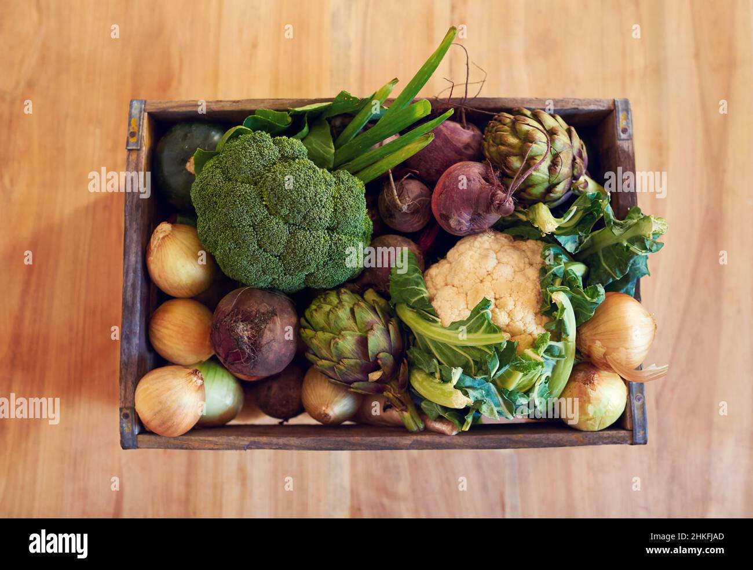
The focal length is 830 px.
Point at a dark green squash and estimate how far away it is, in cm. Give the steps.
Pixel: (180, 158)
Edges: (167, 200), (196, 122)
Span in the image = √((196 − 167)² + (200 − 122)²) = 83 px
Actual span ≈ 8.7 cm
Distance from the camera = focal length × actual span ÷ span in the image = 830 × 8.7 ÷ 83 = 87.0 cm
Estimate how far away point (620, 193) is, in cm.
86.6
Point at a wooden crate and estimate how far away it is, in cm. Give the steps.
Pixel: (142, 298)
Edges: (123, 309), (639, 290)
Span in the image = √((639 − 123)² + (309 − 290)²) = 516 px
Actual span ≈ 52.5 cm
Distance from the camera = focal length × actual span ÷ span in the image = 830 × 52.5 ÷ 516 = 84.4 cm
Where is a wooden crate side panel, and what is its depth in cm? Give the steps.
Pixel: (379, 438)
Edges: (138, 438), (628, 438)
Span in the image = 628 − 138 = 490 px
Actual span ≈ 49.1 cm
Distance from the camera = focal length × actual span ÷ span in the image = 830 × 49.1 ÷ 490 = 83.2 cm
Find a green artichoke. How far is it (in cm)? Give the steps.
Pixel: (359, 347)
Edges: (318, 296), (422, 428)
Span in the image = √((422 − 318)² + (428 − 296)²) = 168 px
Actual span ≈ 17.0 cm
Distance from the camera = focal length × actual span ÷ span in the image = 830 × 17.0 ÷ 168 = 84.0 cm
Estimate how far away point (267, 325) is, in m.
0.827
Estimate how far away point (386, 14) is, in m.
1.037
